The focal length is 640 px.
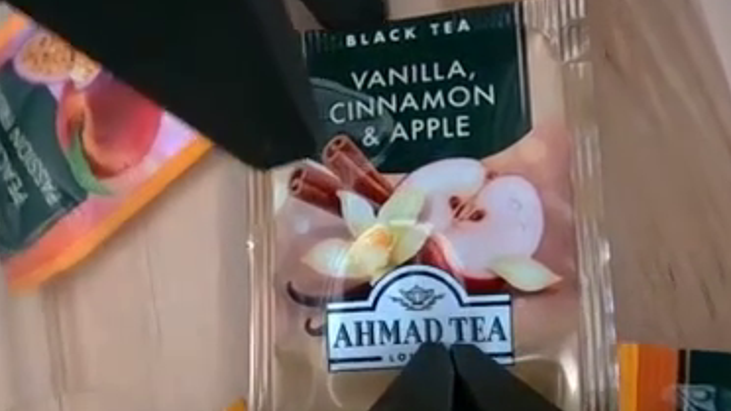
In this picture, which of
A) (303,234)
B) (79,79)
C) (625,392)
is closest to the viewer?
(625,392)

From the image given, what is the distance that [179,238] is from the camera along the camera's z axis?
126 mm

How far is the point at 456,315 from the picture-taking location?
103 mm

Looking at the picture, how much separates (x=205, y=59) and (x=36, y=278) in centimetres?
7.0

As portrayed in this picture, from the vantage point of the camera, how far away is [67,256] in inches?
5.16

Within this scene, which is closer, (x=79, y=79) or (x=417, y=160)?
(x=417, y=160)

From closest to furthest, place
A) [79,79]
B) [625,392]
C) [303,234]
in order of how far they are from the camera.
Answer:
[625,392], [303,234], [79,79]

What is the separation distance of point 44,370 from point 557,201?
106mm

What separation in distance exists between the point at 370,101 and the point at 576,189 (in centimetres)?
3.9

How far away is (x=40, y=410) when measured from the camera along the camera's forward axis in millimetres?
129

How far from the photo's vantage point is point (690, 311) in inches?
3.70

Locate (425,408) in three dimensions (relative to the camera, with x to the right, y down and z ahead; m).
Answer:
(0.007, 0.025, 0.076)

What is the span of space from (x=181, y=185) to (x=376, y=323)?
1.94 inches

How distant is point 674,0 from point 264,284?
0.08 metres

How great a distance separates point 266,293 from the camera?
0.370ft

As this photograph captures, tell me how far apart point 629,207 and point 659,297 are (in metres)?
0.01

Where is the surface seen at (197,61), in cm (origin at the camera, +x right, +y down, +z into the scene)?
(-2.4, -2.0, 9.3)

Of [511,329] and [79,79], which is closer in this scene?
[511,329]

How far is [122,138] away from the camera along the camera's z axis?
0.434 ft

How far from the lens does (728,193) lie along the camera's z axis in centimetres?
9.6

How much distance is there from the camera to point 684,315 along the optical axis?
0.09 m

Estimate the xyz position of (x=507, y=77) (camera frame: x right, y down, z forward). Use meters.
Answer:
(0.024, -0.021, 0.107)

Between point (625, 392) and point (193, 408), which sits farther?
point (193, 408)
